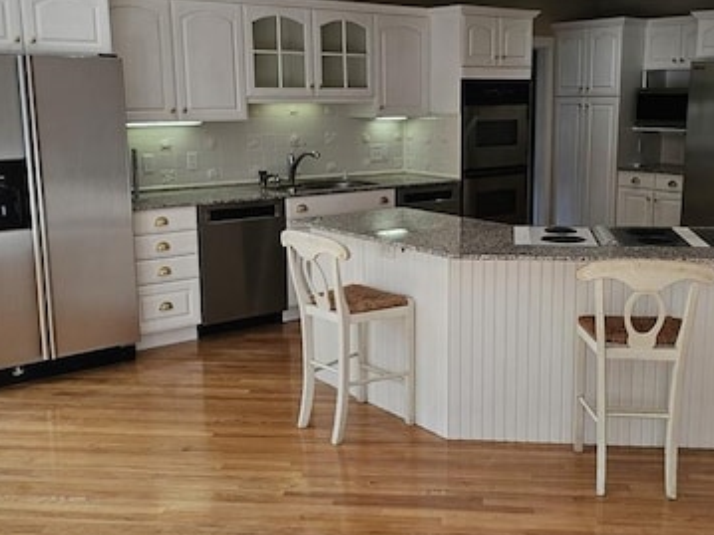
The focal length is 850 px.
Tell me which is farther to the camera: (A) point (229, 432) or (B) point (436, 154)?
(B) point (436, 154)

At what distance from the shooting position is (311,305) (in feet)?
13.1

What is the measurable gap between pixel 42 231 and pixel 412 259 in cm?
209

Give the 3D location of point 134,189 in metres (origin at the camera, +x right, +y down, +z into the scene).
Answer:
(-1.43, -0.51, 5.67)

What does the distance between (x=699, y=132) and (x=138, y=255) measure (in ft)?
13.9

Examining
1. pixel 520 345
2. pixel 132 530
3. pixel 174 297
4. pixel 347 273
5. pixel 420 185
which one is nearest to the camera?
pixel 132 530

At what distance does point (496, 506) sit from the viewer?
3270 mm

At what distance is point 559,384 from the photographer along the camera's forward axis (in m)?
3.80

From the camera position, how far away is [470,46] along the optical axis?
6.54m

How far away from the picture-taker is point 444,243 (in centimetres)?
377

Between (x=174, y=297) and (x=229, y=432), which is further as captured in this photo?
(x=174, y=297)

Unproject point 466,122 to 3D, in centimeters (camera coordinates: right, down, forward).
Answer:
(86, -114, 662)

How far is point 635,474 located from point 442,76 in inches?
157

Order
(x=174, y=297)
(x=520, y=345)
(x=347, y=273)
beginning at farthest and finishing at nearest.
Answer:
(x=174, y=297), (x=347, y=273), (x=520, y=345)

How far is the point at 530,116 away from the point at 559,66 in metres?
1.10

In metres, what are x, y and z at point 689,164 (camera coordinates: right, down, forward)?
(2.63, -0.82, 6.53)

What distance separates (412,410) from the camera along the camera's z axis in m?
4.10

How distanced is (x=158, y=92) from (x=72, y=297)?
140 centimetres

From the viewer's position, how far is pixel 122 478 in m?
3.66

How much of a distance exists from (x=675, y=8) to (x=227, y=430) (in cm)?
573

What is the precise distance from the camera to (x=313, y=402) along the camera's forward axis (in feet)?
14.3

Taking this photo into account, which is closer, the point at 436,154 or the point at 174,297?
the point at 174,297

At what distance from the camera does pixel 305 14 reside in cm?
602
